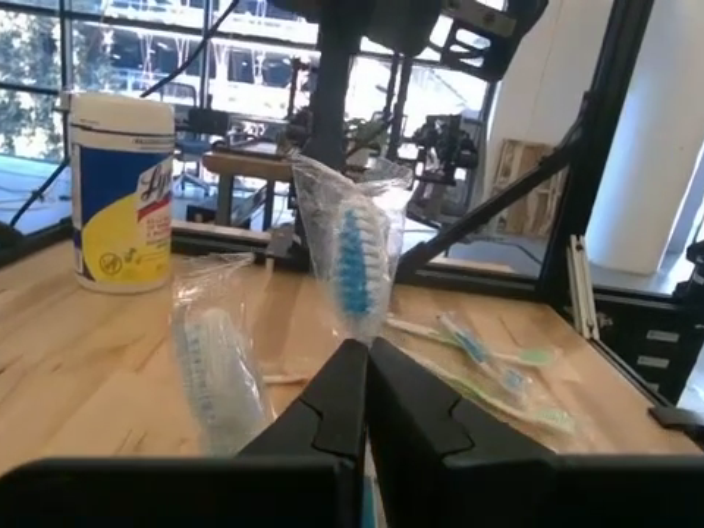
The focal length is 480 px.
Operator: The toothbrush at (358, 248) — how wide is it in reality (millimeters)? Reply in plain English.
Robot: The span of the toothbrush at (358, 248) from edge to edge is 13 mm.
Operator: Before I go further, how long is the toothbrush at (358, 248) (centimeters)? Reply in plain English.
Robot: Based on the photo, the length of the toothbrush at (358, 248) is estimated at 3.4 cm.
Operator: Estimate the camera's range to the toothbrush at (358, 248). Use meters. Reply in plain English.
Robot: The depth of the toothbrush at (358, 248) is 0.108 m.
